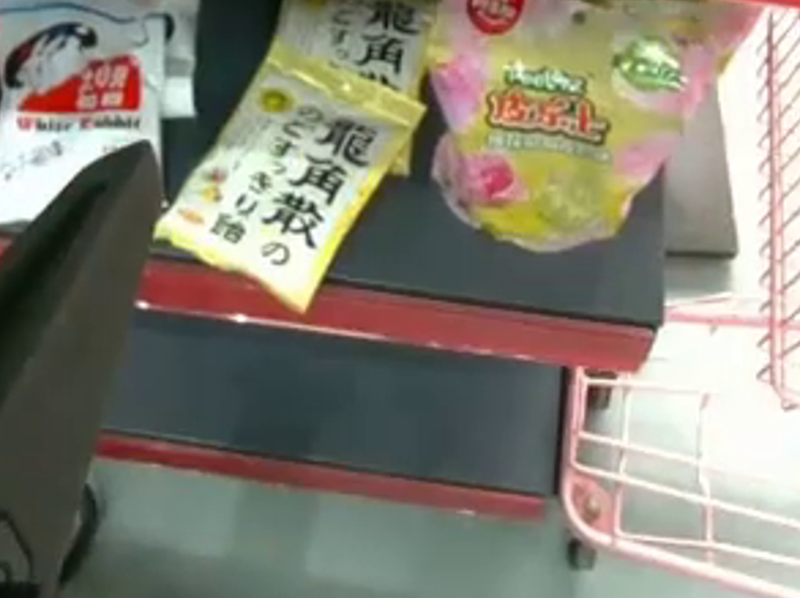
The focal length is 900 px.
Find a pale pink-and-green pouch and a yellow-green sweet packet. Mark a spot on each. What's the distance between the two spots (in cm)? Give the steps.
Pale pink-and-green pouch: pixel (558, 124), depth ≈ 58.3 cm
Yellow-green sweet packet: pixel (290, 162), depth ≈ 67.0 cm
Difference in the image plane ≈ 18.8 cm
Depth difference = 67.0 - 58.3 = 8.7 cm
Straight-line distance = √(difference in the image plane² + depth difference²) = √(18.8² + 8.7²) = 20.7 cm
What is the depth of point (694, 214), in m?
1.305
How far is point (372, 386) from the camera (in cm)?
102.6
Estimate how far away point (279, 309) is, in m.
0.670
